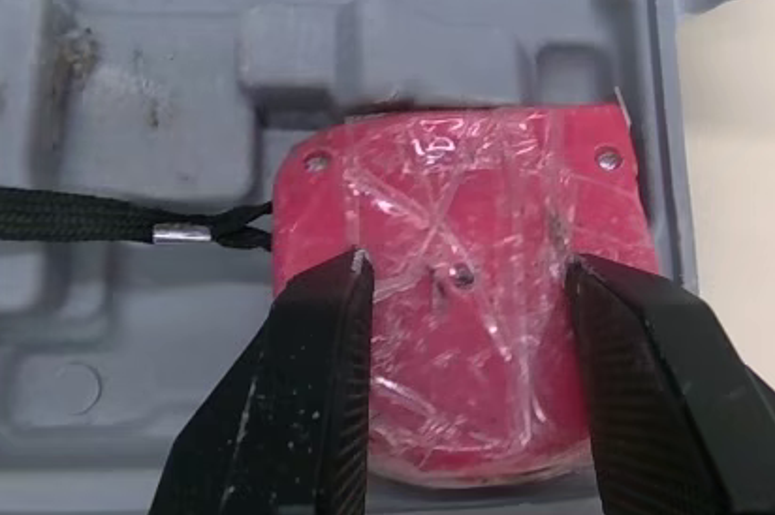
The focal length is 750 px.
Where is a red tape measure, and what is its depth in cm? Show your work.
Location: (461, 205)
Edges: (453, 109), (482, 485)
Apparent span = √((482 − 453)² + (485 − 109)²) = 377 px
Physical span ≈ 5.6 cm
Depth = focal length × physical span ÷ apparent span = 750 × 5.6 ÷ 377 = 11.1 cm
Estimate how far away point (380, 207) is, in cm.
11.1
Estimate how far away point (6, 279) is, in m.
0.114
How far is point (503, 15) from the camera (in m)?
0.134
